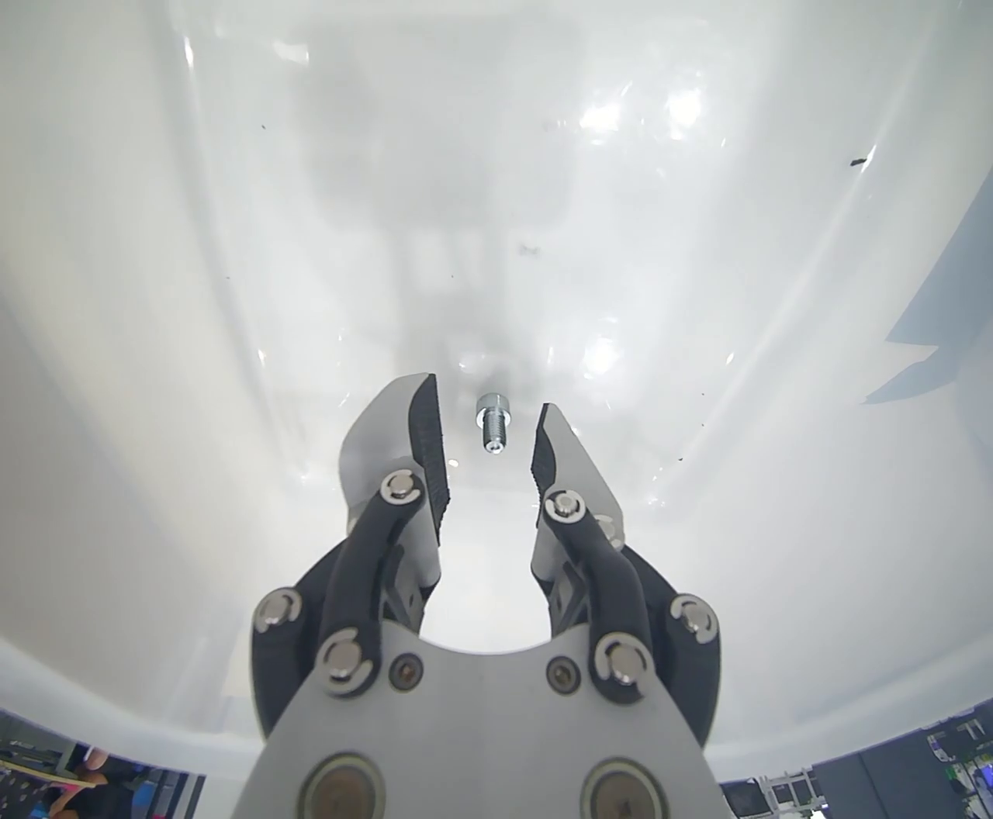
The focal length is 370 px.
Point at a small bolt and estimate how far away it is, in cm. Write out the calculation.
Location: (493, 423)
Edges: (493, 392), (493, 454)
Span in pixels = 454 − 392 = 62 px
Physical span ≈ 2.2 cm
Distance from the camera = focal length × physical span / span in pixels = 370 × 2.2 / 62 = 13.1 cm
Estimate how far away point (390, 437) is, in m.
0.101
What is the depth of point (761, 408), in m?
0.134
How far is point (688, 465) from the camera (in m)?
0.158
